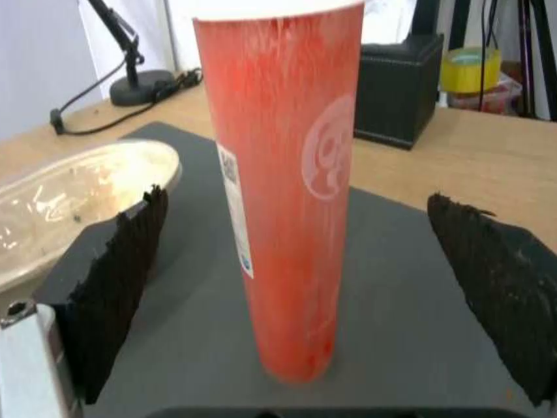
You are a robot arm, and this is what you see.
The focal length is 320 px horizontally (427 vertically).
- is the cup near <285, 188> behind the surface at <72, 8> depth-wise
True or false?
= False.
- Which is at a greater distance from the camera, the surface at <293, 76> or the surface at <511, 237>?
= surface at <293, 76>
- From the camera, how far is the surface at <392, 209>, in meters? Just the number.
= 0.332
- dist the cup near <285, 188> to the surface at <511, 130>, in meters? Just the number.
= 0.448
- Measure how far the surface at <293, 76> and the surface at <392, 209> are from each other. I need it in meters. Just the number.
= 0.243
